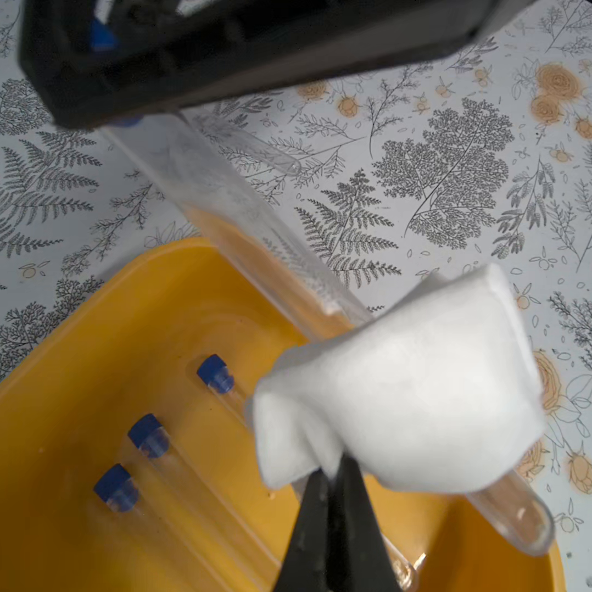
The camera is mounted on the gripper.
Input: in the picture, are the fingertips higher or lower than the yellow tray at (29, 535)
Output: In the picture, the fingertips appear higher than the yellow tray at (29, 535).
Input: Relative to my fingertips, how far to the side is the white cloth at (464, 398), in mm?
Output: Maybe 28 mm to the right.
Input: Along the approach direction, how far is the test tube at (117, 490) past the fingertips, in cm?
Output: Around 6.0 cm to go.
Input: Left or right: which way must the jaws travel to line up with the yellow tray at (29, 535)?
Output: Looks like left.
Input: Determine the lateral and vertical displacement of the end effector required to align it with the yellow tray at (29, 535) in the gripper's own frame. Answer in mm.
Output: Move 134 mm to the left and 87 mm down.
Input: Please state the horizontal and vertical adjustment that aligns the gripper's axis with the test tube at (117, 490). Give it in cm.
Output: To line the gripper up with the test tube at (117, 490) in its own frame, it should move 11.0 cm to the left and 9.7 cm down.
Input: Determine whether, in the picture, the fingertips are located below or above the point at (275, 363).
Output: In the picture, the fingertips are below the point at (275, 363).
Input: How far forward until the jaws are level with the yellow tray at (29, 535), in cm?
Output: 3.4 cm from the fingertips.
